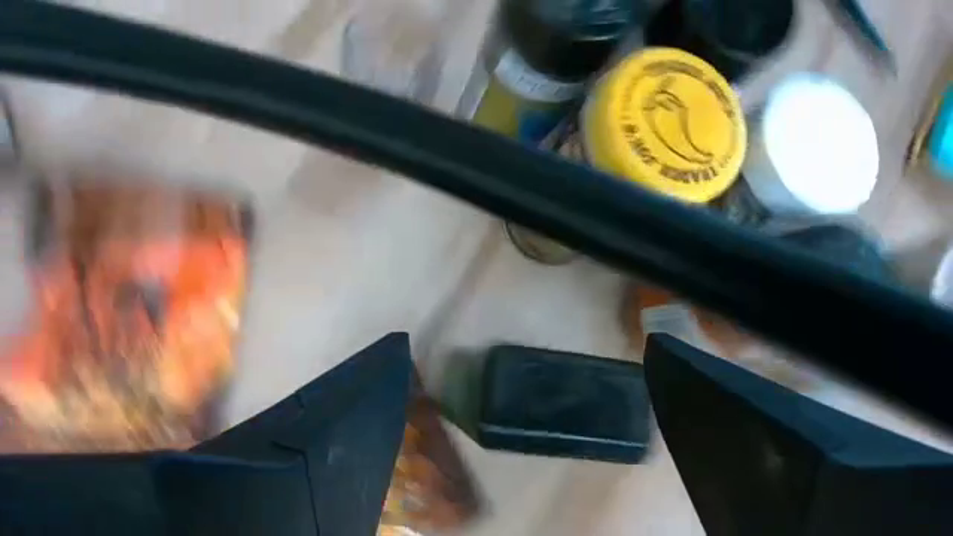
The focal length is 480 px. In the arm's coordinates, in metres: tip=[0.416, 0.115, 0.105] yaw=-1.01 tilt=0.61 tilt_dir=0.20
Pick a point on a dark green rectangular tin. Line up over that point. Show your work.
Dark green rectangular tin: at (566, 395)
Going straight down, the gripper lands at: (491, 356)
Error right in the picture ≈ 0.023 m
Error up in the picture ≈ -0.011 m
Picture right, in the arm's axes = (cos(yaw), sin(yaw)) = (cos(-1.01), sin(-1.01)) = (0.532, -0.847)
Picture up, in the arm's axes = (-sin(yaw), cos(yaw)) = (0.847, 0.532)
Move = error right × picture right + error up × picture up = 0.023 × (0.532, -0.847) + (-0.011) × (0.847, 0.532) = (0.003, -0.025) m
Target = tip + move = (0.416, 0.115) + (0.003, -0.025) = (0.419, 0.090) m
Length of the move = √(0.003² + (-0.025)²) = 0.025 m
Lined up before the move (within 0.02 m)? 0.025 ≥ 0.02, so no
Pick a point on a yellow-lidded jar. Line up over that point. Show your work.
Yellow-lidded jar: at (684, 122)
Going straight down, the gripper lands at: (491, 356)
Error right in the picture ≈ 0.049 m
Error up in the picture ≈ 0.066 m
Picture right, in the arm's axes = (cos(yaw), sin(yaw)) = (cos(-1.01), sin(-1.01)) = (0.532, -0.847)
Picture up, in the arm's axes = (-sin(yaw), cos(yaw)) = (0.847, 0.532)
Move = error right × picture right + error up × picture up = 0.049 × (0.532, -0.847) + 0.066 × (0.847, 0.532) = (0.082, -0.006) m
Target = tip + move = (0.416, 0.115) + (0.082, -0.006) = (0.498, 0.109) m
Length of the move = √(0.082² + (-0.006)²) = 0.082 m
Lined up before the move (within 0.02 m)? 0.082 ≥ 0.02, so no
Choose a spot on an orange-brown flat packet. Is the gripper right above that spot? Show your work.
Orange-brown flat packet: at (128, 304)
Going straight down, the gripper lands at: (491, 356)
Error right in the picture ≈ -0.125 m
Error up in the picture ≈ 0.021 m
Picture right, in the arm's axes = (cos(yaw), sin(yaw)) = (cos(-1.01), sin(-1.01)) = (0.532, -0.847)
Picture up, in the arm's axes = (-sin(yaw), cos(yaw)) = (0.847, 0.532)
Move = error right × picture right + error up × picture up = -0.125 × (0.532, -0.847) + 0.021 × (0.847, 0.532) = (-0.049, 0.117) m
Target = tip + move = (0.416, 0.115) + (-0.049, 0.117) = (0.367, 0.232) m
Length of the move = √((-0.049)² + 0.117²) = 0.127 m
Lined up (within 0.02 m)? 0.127 ≥ 0.02, so no
